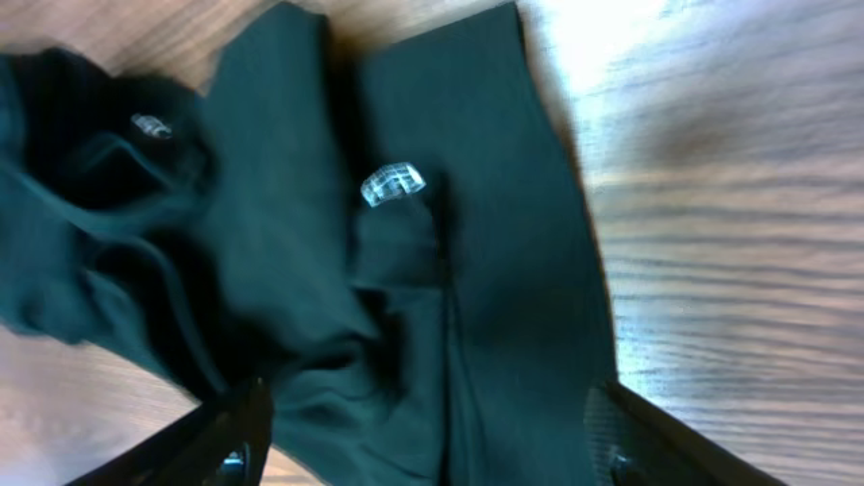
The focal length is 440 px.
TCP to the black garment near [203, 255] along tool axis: 0.081 metres
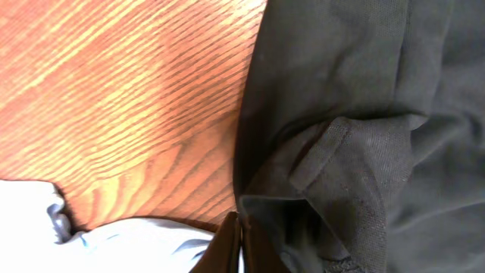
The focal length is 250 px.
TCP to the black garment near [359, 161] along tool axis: 0.025 metres
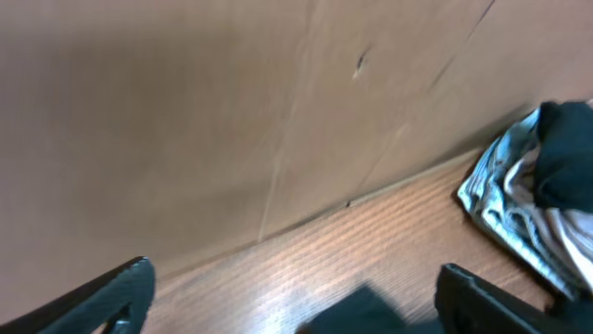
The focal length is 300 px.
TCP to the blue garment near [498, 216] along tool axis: 0.226 metres
